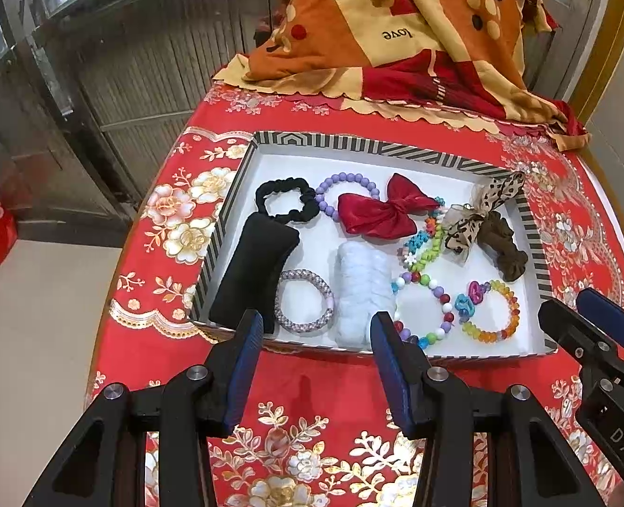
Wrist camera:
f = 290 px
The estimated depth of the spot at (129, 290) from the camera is 25 centimetres.
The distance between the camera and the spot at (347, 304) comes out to 22 centimetres.
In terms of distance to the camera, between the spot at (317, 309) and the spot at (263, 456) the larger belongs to the spot at (317, 309).
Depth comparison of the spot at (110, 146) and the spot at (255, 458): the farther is the spot at (110, 146).
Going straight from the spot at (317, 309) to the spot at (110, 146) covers 112 centimetres.
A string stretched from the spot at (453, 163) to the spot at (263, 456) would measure 36 centimetres.
